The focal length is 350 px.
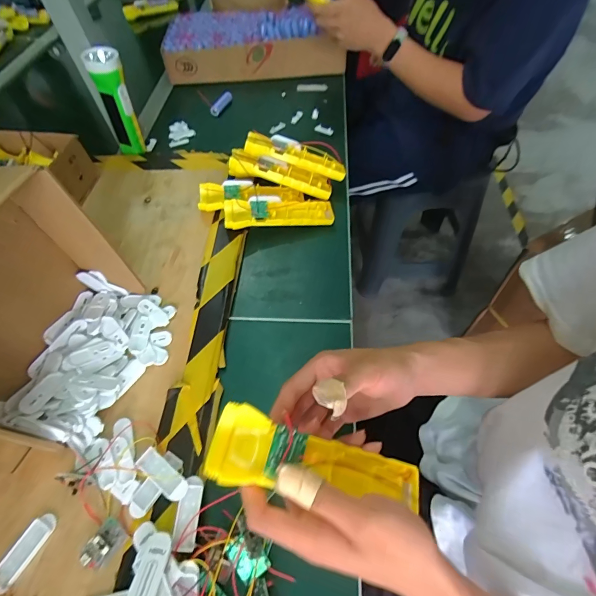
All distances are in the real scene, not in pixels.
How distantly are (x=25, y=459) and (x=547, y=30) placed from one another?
1.268 metres

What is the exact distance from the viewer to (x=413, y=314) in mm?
1279

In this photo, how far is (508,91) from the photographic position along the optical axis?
74.3 centimetres

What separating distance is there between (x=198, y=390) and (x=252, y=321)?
0.112 metres

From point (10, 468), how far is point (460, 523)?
1.616 ft

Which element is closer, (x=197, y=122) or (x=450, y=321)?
(x=197, y=122)

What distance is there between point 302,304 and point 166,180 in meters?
0.333

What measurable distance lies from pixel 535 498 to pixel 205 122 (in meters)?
0.886

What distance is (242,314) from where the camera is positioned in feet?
1.507

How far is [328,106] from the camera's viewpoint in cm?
75.9

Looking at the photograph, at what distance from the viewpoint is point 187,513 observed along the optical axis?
0.324m

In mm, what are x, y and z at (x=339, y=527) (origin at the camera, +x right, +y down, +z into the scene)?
(26, 146, 223)

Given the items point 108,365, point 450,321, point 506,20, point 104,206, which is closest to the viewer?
point 108,365

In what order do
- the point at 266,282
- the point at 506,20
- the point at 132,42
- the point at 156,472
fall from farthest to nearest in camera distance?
the point at 132,42 → the point at 506,20 → the point at 266,282 → the point at 156,472

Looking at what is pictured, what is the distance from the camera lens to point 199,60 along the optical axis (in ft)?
2.502

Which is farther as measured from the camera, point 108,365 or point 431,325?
point 431,325

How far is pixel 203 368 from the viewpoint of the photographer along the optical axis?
402 mm

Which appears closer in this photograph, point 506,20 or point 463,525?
point 463,525

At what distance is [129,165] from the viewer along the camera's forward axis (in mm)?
627

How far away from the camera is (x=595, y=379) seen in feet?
0.829

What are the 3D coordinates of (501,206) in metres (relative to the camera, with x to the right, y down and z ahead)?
(0.992, -0.446, 1.707)

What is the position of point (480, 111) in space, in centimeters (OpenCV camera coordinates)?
(37.8, -38.6, 72.8)

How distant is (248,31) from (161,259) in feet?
2.054
